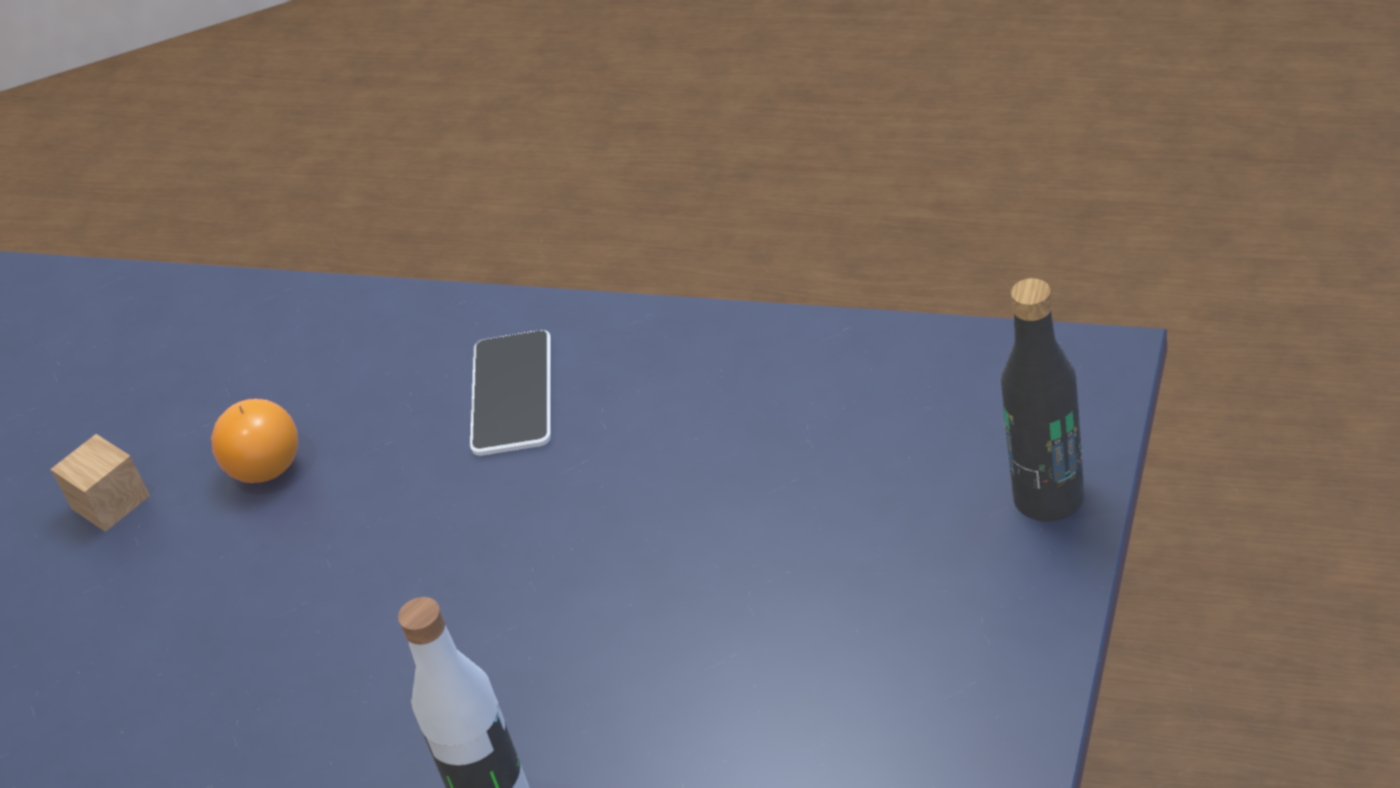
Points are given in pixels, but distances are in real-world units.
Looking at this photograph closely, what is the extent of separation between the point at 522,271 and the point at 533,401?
1279mm

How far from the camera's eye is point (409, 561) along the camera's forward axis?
191.2cm

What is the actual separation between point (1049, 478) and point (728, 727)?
13.13 inches

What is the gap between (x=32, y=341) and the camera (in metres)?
2.230

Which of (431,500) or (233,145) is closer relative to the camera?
(431,500)

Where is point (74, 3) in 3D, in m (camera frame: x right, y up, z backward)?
(-1.104, 0.689, -3.840)

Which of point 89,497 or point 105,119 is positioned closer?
point 89,497

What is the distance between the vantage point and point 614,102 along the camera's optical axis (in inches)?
140.05

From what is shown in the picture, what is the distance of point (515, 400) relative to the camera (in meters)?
2.028

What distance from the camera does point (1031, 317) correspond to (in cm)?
168.2

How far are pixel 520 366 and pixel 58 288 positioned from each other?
560 mm

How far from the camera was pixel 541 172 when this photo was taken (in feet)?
11.330

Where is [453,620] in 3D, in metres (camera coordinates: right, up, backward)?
(-0.210, -0.193, -1.853)

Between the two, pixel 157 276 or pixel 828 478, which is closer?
pixel 828 478

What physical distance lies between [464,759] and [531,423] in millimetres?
456

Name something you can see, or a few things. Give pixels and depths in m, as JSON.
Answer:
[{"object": "phone", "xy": [511, 393], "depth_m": 2.036}, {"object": "cube", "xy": [100, 482], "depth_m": 1.980}]

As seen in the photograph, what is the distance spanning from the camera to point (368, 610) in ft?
6.162

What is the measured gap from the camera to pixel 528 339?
208.7 cm
